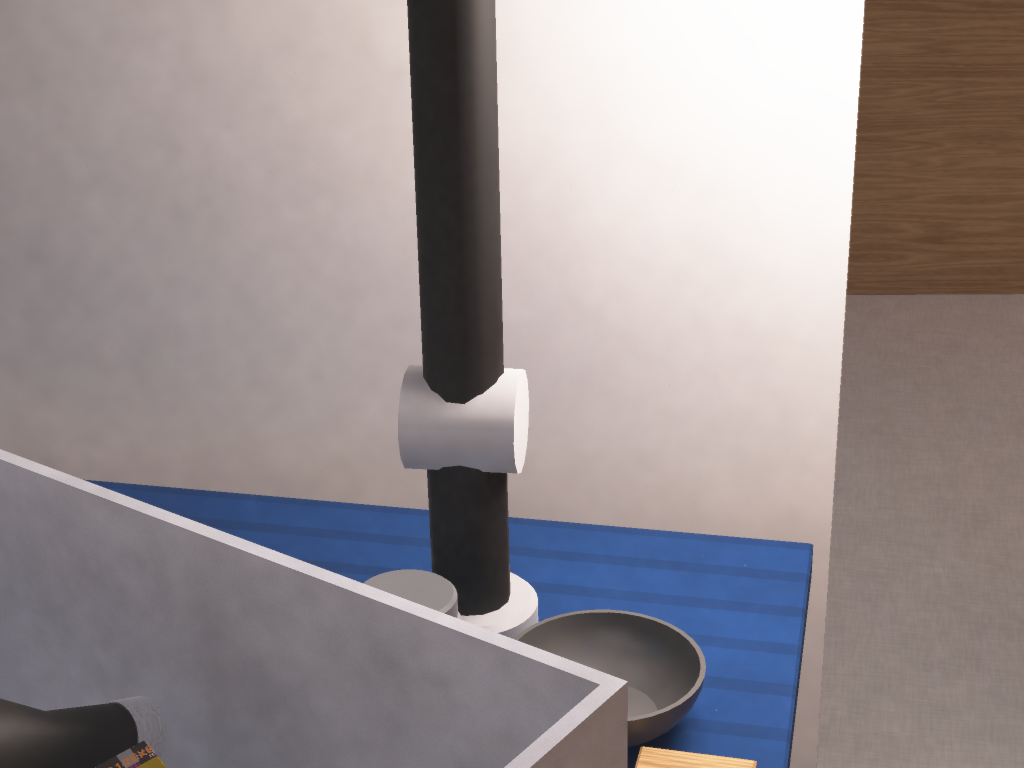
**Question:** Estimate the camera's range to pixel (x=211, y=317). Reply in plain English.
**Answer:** It's 125.4 centimetres away.

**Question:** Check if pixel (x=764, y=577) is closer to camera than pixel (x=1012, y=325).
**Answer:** yes

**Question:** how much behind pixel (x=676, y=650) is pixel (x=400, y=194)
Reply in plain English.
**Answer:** That's about 24.6 centimetres.

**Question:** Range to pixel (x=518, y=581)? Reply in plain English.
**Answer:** That's 99.4 centimetres.

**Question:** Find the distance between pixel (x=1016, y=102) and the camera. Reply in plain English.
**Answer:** 316.1 centimetres, roughly.

